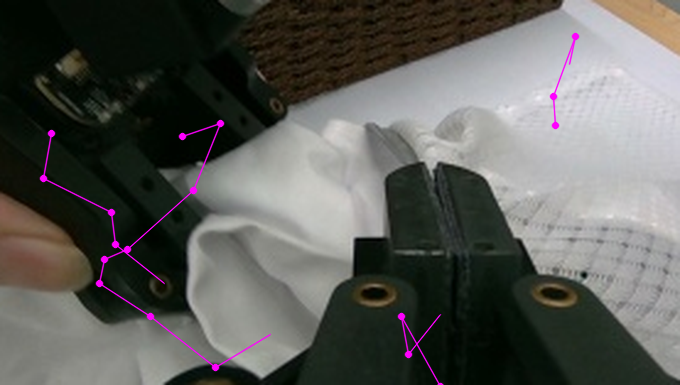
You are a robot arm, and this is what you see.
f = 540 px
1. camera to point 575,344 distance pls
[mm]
73 mm
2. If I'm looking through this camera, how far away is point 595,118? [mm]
331 mm
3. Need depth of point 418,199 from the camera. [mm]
120 mm
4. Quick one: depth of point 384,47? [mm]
345 mm
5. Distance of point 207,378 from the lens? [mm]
76 mm
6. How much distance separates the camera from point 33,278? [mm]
98 mm
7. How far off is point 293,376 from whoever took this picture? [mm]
83 mm
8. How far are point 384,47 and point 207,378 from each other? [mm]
299 mm
